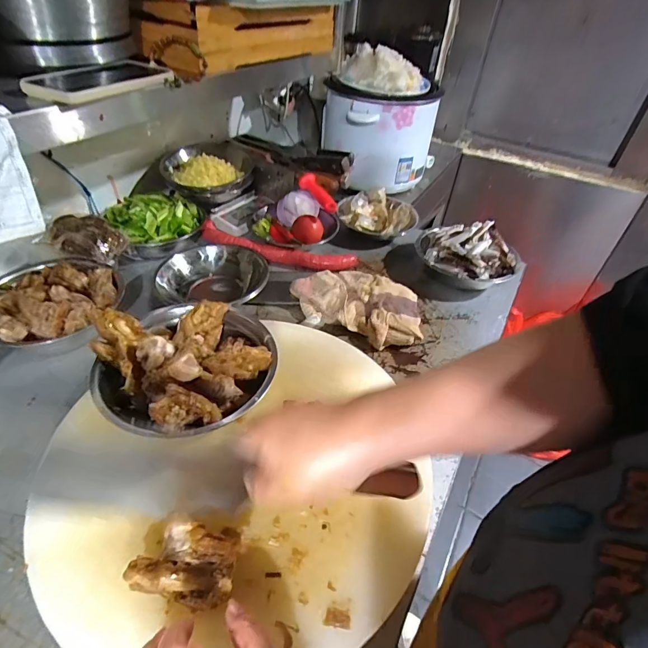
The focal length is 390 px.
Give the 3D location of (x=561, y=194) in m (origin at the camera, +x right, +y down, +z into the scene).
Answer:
(0.948, -0.517, 1.564)

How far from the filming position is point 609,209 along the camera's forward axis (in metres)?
1.529

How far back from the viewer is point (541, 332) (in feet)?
0.920

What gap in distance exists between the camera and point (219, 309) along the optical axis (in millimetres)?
522

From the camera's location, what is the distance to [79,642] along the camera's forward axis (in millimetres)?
315

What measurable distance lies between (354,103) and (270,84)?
10.71 inches

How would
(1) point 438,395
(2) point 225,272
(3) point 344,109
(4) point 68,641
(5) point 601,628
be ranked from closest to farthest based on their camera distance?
1. (5) point 601,628
2. (1) point 438,395
3. (4) point 68,641
4. (2) point 225,272
5. (3) point 344,109

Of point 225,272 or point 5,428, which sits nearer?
point 5,428

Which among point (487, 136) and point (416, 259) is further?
point (487, 136)

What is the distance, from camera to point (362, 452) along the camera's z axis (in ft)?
0.818

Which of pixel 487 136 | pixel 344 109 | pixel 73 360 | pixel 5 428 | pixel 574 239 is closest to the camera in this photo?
pixel 5 428

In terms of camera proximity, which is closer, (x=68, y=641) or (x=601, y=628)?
(x=601, y=628)

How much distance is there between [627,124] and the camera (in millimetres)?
1162

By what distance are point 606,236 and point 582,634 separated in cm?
180.0

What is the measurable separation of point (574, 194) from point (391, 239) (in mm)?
1119

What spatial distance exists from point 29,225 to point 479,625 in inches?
20.54

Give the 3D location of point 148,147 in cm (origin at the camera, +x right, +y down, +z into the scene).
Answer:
(-35.9, -36.0, 79.8)

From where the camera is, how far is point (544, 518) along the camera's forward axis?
0.233m

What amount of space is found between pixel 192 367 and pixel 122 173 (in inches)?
23.04

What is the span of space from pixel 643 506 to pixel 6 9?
2.336ft

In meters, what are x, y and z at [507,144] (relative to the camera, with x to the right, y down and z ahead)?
(0.635, -0.622, 1.358)

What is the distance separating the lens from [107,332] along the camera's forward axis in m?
0.443

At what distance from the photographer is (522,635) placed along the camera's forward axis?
0.194m
